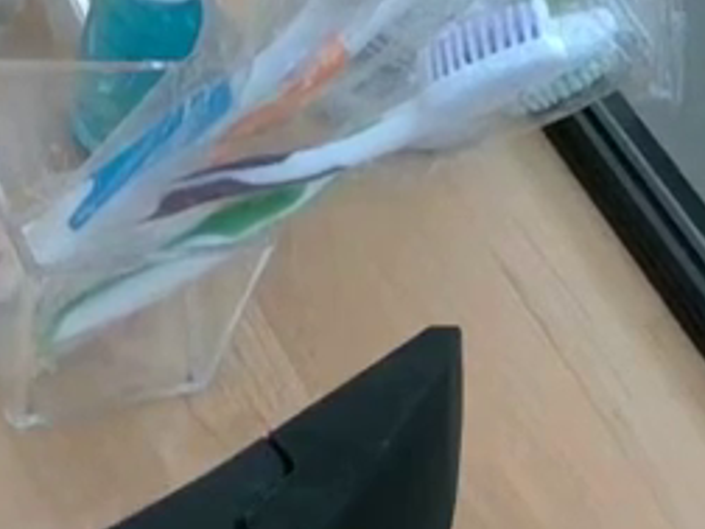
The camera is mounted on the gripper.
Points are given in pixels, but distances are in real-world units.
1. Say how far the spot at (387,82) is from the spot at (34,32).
19.8 cm
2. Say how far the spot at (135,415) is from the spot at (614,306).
18.3 cm
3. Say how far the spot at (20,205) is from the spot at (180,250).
3.4 cm
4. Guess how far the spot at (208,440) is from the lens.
27.8 cm
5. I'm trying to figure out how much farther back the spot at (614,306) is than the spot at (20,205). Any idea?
13.8 cm
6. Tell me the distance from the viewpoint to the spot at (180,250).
22.1 cm
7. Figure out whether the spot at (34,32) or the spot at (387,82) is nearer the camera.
the spot at (387,82)
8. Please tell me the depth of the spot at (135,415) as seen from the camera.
27.7 cm
